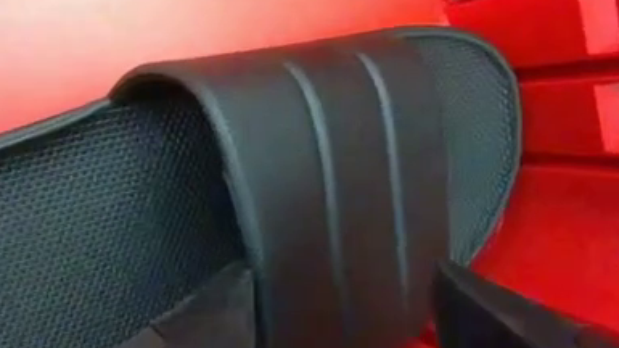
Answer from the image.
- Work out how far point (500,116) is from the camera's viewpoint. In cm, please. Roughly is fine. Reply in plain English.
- The range from the camera to point (500,116) is 16 centimeters.
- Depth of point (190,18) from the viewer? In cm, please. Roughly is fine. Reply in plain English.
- Looking through the camera, point (190,18) is about 14 centimeters away.
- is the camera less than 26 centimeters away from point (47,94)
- Yes.
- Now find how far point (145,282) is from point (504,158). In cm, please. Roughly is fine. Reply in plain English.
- Taking depth into account, point (504,158) and point (145,282) are 11 centimeters apart.
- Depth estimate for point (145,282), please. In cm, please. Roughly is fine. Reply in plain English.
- Seen from the camera, point (145,282) lies at a depth of 12 centimeters.
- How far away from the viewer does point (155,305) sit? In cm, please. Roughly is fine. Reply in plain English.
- From the lens, point (155,305) is about 12 centimeters away.
